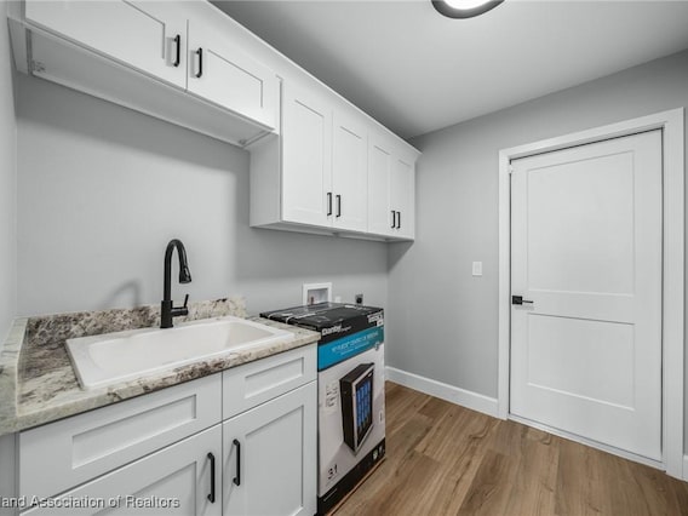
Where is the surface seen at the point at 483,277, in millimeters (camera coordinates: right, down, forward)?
(1142, 162, 2324)

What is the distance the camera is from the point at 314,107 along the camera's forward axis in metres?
1.67

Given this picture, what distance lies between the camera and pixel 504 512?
1393mm

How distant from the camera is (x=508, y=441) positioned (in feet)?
6.37

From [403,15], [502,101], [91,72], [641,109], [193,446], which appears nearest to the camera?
[193,446]

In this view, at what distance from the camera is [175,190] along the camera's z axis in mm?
1435

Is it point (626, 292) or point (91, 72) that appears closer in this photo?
point (91, 72)

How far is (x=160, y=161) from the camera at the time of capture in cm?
139

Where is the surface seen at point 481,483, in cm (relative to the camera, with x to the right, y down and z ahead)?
(76, 124, 157)

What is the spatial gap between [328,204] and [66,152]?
1193 millimetres

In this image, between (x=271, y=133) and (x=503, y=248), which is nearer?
(x=271, y=133)

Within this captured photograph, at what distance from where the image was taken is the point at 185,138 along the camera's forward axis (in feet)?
4.83

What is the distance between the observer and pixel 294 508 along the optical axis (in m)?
1.23

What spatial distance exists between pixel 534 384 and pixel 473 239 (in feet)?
3.89

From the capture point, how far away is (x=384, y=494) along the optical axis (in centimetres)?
149

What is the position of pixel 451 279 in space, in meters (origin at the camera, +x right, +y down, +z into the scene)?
(0.94, 0.18, 2.51)

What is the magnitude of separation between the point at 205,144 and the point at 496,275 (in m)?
2.20

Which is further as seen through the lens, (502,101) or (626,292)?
(502,101)

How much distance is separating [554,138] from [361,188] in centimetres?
141

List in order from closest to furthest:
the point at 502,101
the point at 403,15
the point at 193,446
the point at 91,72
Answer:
the point at 193,446
the point at 91,72
the point at 403,15
the point at 502,101

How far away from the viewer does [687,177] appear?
1594mm

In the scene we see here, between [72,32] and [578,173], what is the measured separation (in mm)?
2687

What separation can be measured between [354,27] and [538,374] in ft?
8.46
